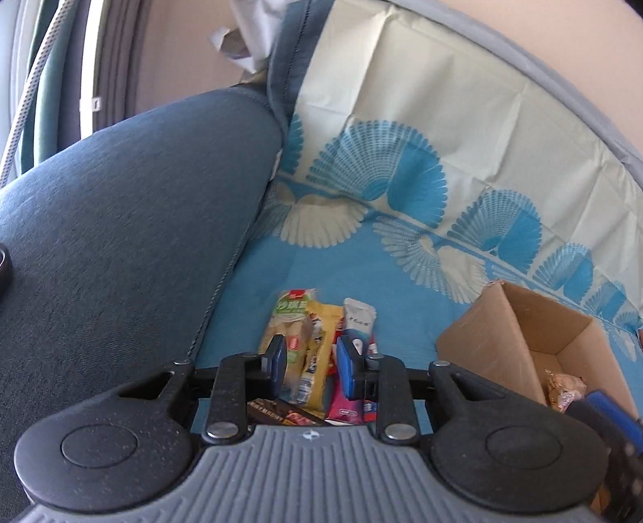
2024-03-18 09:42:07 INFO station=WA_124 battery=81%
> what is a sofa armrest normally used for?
resting your arm on
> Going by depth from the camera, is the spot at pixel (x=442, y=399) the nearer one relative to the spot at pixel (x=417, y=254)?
Yep
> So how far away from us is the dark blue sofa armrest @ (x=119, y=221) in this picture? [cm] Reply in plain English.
The depth is 14.7 cm.
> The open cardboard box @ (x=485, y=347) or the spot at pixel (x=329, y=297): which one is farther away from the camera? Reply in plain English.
The spot at pixel (x=329, y=297) is further away.
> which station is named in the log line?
the station in the log line is WA_124.
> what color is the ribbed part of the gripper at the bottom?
grey
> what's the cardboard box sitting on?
the shell-patterned fabric
